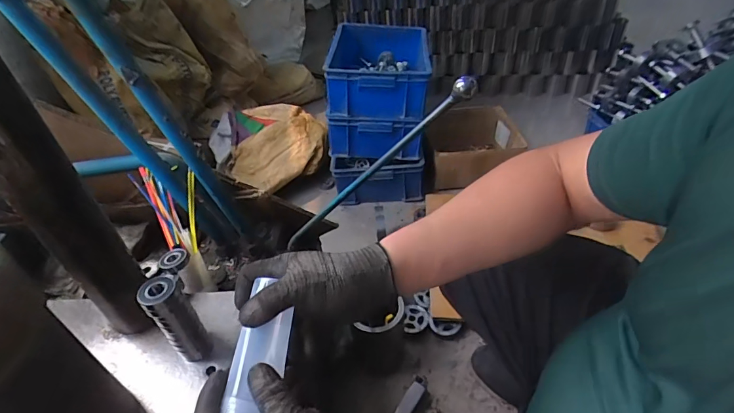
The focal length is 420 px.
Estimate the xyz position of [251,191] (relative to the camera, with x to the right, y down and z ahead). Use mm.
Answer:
(-214, -27, 769)

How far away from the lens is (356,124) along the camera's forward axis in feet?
4.070

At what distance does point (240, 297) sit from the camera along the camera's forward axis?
0.404m

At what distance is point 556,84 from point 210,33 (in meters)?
1.507

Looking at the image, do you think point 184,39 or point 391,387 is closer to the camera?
point 391,387

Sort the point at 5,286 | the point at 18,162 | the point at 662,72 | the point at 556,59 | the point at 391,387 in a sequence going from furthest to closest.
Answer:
1. the point at 556,59
2. the point at 662,72
3. the point at 391,387
4. the point at 18,162
5. the point at 5,286

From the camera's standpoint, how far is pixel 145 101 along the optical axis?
53.7 centimetres

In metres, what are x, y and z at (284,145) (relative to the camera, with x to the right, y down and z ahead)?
(-0.295, -0.218, 1.481)

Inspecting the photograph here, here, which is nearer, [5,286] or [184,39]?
[5,286]

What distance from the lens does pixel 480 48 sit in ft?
6.262

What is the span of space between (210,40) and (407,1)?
825mm

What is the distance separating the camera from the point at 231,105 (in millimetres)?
1625

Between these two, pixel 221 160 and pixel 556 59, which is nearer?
pixel 221 160

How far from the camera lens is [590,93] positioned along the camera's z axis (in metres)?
1.870

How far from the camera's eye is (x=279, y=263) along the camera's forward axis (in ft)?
1.324

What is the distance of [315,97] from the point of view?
81.11 inches

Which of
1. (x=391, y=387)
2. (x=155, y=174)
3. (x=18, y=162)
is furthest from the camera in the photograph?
(x=391, y=387)

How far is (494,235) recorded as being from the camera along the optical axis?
44.0 cm

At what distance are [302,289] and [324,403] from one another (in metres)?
0.567

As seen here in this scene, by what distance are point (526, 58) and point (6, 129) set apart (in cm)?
196.5

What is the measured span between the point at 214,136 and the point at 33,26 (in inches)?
40.99

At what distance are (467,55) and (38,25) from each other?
5.757 ft

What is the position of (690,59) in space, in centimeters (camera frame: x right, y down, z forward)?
(94.3, -42.9, 121.1)
